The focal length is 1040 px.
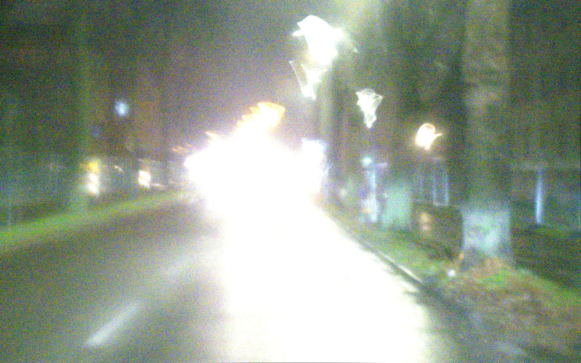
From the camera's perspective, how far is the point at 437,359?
8.42m

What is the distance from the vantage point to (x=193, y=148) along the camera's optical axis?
70502mm

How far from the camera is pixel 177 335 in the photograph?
30.2 feet

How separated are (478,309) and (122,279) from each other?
5.17 m

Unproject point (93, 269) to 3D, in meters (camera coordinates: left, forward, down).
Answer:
(2.92, 15.56, 1.37)

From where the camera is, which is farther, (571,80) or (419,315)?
(571,80)

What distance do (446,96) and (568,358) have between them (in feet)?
48.6

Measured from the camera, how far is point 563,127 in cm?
5576

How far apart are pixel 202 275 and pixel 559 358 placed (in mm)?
7138

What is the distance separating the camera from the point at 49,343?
8.57 metres

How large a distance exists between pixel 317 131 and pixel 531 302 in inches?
2627

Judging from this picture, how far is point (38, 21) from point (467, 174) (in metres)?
9.30

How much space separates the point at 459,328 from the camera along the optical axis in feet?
33.2

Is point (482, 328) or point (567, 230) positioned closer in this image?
point (482, 328)

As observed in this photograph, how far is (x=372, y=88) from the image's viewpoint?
36682 millimetres

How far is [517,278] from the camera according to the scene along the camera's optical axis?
12.5m

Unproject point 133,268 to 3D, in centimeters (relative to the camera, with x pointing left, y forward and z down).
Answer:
(233, 1561, 136)

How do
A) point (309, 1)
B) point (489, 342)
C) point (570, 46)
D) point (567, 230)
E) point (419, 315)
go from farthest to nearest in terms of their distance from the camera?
point (570, 46) → point (309, 1) → point (567, 230) → point (419, 315) → point (489, 342)

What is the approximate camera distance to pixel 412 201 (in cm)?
2310

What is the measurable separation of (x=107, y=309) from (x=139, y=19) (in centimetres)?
3214

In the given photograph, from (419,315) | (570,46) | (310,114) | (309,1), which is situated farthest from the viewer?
(310,114)

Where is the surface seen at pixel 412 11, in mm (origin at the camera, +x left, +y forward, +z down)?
(-2780, 23288, -3722)

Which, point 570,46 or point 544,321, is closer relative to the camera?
point 544,321
